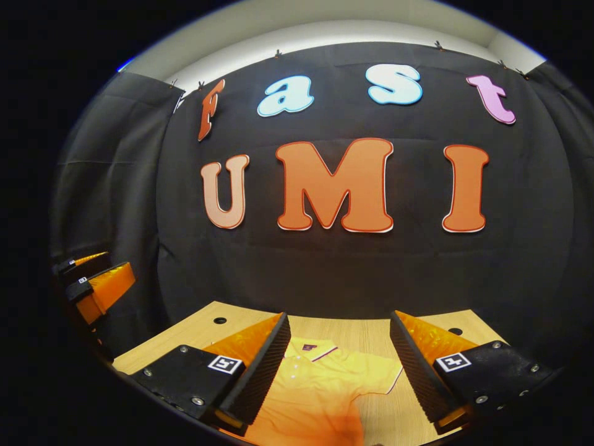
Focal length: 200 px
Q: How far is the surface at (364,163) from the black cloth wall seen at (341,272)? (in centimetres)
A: 39.3cm
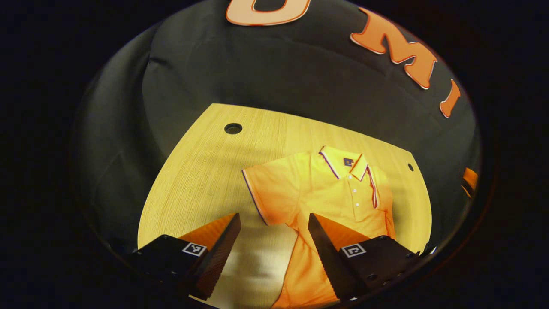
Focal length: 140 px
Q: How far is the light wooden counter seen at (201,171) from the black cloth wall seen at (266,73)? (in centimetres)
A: 38.4cm
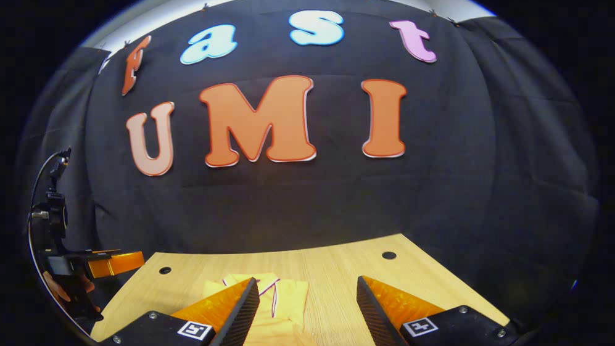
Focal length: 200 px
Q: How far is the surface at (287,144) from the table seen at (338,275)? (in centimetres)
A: 48.6cm
